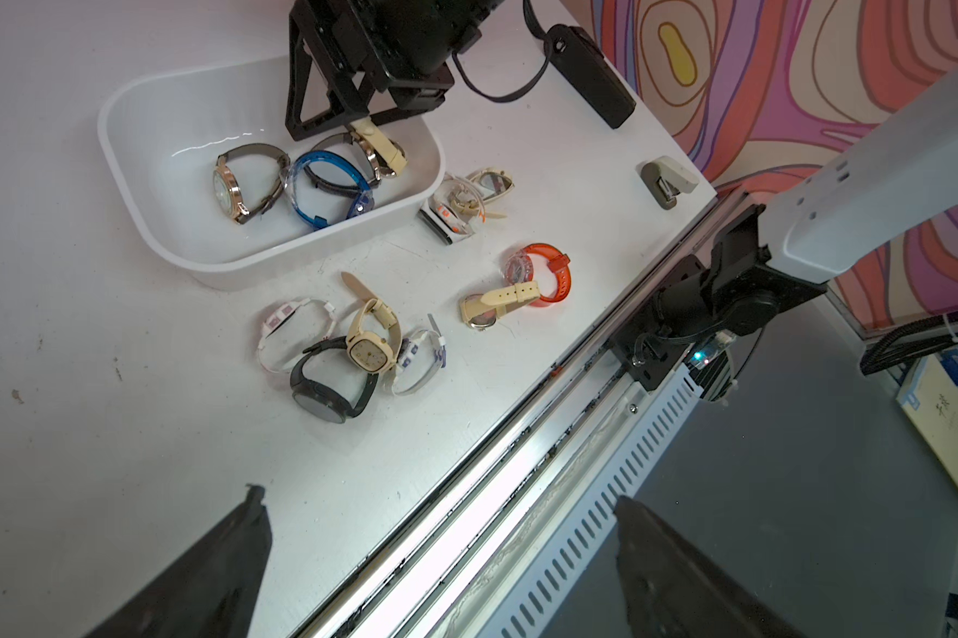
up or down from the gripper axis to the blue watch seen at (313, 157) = Up.
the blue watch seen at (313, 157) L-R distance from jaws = 0.11 m left.
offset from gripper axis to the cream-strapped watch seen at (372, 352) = 0.05 m left and 0.07 m down.
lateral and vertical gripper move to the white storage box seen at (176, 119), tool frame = 0.22 m left and 0.09 m up.
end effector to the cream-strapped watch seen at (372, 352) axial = 0.19 m.
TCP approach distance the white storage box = 0.28 m.
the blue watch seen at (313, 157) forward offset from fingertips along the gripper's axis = 0.30 m.
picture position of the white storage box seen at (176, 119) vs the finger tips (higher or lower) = Higher.
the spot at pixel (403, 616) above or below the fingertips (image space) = Below.
